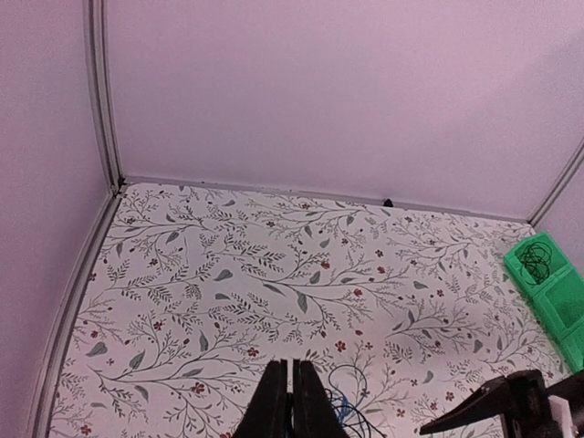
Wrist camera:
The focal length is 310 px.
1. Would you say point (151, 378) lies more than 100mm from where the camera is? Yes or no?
Yes.
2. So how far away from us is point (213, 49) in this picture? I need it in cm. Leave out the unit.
45.5
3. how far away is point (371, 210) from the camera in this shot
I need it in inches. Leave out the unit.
26.0
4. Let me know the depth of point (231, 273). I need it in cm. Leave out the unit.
48.2
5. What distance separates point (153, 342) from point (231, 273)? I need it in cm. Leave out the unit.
16.5
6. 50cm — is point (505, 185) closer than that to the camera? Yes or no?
No.
